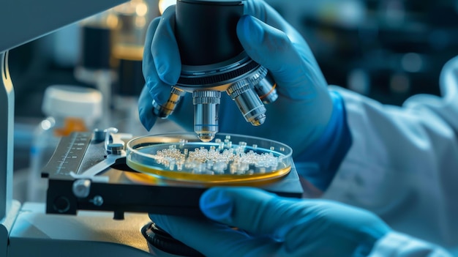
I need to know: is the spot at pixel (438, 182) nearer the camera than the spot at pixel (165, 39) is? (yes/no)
no
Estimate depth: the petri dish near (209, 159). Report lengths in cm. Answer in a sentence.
The distance from the camera to the petri dish near (209, 159) is 44.5 cm.
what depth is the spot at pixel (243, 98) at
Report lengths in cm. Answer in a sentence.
Along the camera's viewing axis, the spot at pixel (243, 98) is 42.3 cm out.
